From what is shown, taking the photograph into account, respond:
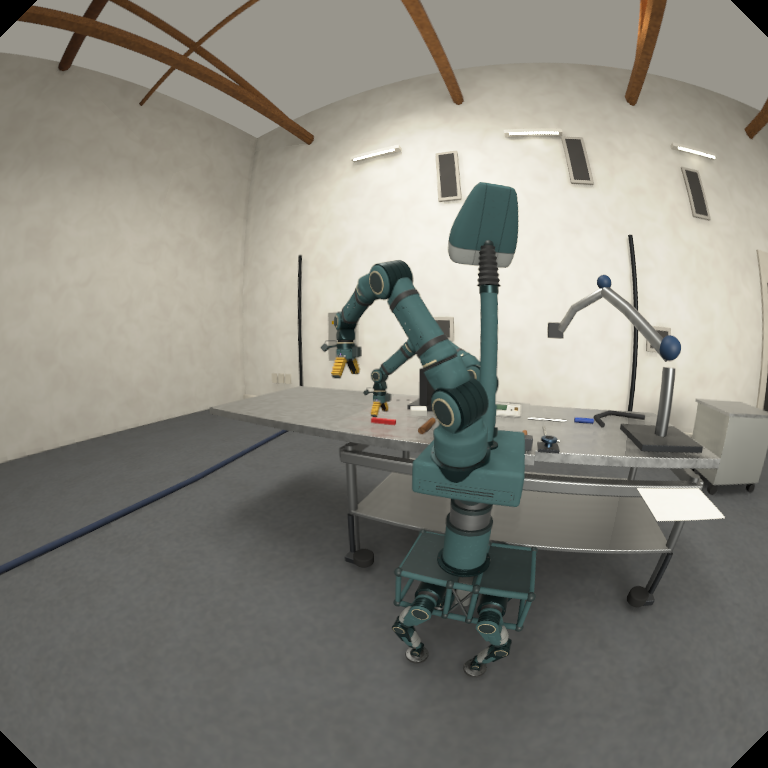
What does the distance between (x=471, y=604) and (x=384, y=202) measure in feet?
16.805

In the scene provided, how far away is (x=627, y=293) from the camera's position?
316.0 centimetres

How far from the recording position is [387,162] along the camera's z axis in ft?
14.030

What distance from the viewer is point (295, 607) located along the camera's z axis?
1234mm

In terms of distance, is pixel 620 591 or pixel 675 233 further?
pixel 675 233

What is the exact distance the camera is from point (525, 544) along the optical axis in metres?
1.198

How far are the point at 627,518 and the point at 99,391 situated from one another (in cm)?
608.4

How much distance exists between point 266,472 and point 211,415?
112.90 inches

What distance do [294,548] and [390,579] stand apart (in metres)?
0.651

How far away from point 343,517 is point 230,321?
16.890ft

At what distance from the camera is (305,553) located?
1.687 metres

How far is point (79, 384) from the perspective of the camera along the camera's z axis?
3.029 meters

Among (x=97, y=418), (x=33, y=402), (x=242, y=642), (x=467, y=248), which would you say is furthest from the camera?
(x=97, y=418)

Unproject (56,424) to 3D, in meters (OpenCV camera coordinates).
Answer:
(-4.692, 0.580, 2.658)

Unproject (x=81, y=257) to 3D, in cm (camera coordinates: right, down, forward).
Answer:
(-448.1, -187.4, 277.5)

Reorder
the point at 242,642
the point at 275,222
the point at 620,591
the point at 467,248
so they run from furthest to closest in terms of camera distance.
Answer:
the point at 275,222 > the point at 620,591 > the point at 242,642 > the point at 467,248

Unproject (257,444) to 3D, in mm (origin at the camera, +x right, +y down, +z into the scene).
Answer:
(-1528, 731, 3507)

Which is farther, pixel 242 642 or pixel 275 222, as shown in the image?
pixel 275 222

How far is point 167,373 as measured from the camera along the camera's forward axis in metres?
4.538

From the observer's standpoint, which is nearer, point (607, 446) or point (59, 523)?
point (607, 446)

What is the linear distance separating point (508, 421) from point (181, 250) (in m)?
5.838

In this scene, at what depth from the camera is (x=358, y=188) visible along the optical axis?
456.3 centimetres

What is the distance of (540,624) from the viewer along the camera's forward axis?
1.033 meters
